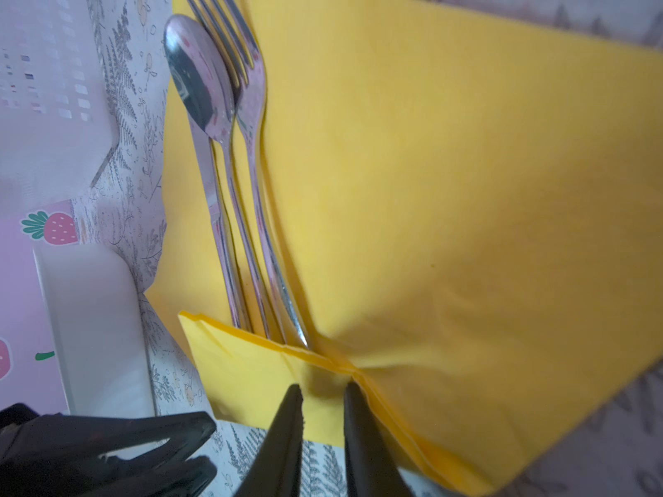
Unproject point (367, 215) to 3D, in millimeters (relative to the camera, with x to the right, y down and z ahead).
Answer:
(10, -9, 79)

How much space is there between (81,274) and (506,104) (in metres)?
0.326

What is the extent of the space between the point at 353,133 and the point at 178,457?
17.1cm

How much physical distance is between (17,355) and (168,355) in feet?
1.681

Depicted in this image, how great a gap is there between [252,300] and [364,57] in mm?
102

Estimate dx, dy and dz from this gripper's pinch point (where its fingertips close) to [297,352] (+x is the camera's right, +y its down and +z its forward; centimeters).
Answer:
(-0.8, -1.4, 0.3)

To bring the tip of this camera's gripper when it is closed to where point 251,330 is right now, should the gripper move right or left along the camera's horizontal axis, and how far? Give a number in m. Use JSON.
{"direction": "left", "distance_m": 0.035}

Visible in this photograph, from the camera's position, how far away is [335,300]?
93 mm

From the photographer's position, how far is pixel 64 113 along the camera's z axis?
0.203 metres

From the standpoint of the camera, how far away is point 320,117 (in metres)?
0.085

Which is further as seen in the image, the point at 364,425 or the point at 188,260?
the point at 188,260

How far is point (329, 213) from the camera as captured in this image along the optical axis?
0.088 meters

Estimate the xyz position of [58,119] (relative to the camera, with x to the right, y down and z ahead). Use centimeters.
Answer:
(-20.4, -9.0, 19.9)

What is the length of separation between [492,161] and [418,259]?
0.086ft

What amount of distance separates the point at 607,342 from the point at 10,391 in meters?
0.794

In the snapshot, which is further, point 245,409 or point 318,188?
point 245,409

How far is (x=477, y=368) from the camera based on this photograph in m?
0.067

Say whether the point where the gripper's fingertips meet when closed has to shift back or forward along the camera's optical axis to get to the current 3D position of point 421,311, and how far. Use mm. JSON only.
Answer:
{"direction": "back", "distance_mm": 22}

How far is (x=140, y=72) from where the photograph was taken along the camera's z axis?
18.4 cm

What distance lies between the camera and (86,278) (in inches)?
9.68

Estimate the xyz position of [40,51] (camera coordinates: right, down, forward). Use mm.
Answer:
(-213, -135, 194)

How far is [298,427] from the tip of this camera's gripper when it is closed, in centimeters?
1.9

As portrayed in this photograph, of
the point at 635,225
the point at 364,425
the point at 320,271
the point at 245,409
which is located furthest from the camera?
the point at 245,409

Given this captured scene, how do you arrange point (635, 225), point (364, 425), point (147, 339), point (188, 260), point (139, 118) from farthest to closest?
1. point (147, 339)
2. point (139, 118)
3. point (188, 260)
4. point (364, 425)
5. point (635, 225)

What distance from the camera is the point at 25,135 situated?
18.6 centimetres

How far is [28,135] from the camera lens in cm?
18.7

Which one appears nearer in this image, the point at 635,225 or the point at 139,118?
the point at 635,225
